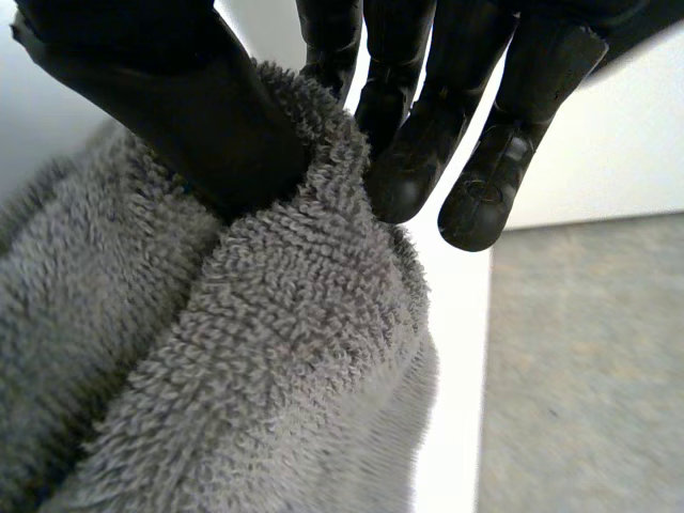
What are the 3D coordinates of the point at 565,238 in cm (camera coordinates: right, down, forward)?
(42.4, -2.6, 78.1)

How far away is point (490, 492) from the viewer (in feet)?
1.884

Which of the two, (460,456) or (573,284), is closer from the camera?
(460,456)

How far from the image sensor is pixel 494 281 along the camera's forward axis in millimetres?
787

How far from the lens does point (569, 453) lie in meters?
0.562

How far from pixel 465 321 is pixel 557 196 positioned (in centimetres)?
31.1

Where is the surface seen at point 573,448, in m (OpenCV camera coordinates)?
(0.318, 0.264, 0.564)

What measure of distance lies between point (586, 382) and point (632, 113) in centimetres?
39.4

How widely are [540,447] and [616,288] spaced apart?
11.40 inches

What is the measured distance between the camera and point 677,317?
2.002 ft

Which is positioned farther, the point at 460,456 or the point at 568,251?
the point at 568,251

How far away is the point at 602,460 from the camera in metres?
0.541

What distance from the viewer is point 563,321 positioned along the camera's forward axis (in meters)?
0.681

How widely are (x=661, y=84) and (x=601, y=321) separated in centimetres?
34.7

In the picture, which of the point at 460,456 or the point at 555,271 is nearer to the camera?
the point at 460,456

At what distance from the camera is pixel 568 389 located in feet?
2.014

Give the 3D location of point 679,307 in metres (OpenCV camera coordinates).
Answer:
(0.505, 0.080, 0.617)

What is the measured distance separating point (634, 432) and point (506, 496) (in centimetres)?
18.7

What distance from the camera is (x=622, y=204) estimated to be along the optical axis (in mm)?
718

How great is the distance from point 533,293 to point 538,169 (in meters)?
0.215

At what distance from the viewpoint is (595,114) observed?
0.616m
